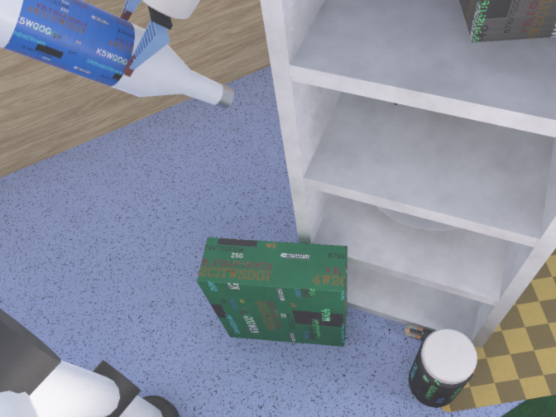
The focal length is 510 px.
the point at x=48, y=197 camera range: 0.970 m
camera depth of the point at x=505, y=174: 0.504 m
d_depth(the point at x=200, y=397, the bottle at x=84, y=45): 0.201 m
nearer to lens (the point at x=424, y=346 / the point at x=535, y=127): the point at x=535, y=127
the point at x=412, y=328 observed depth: 0.734 m
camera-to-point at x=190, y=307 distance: 0.817 m
